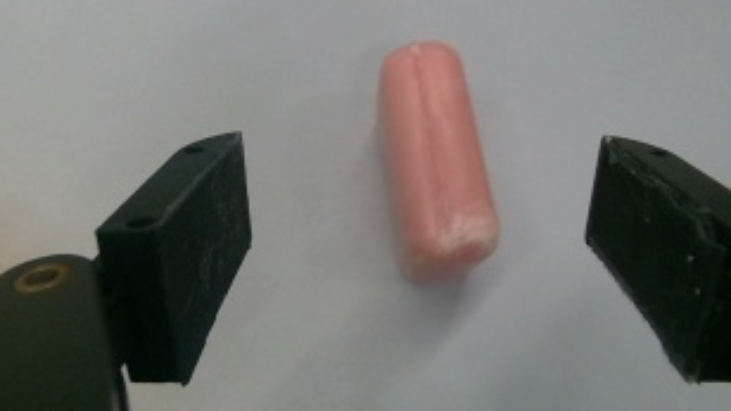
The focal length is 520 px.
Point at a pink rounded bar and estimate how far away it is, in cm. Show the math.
Position in the image: (437, 176)
Edge pixels: (388, 168), (480, 154)
Apparent size = √((480 − 388)² + (168 − 154)²) = 93 px
Real size ≈ 3.1 cm
Depth = focal length × real size / apparent size = 520 × 3.1 / 93 = 17.3 cm
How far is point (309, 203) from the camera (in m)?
0.213
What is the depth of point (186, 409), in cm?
18.6
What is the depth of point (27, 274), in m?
0.072
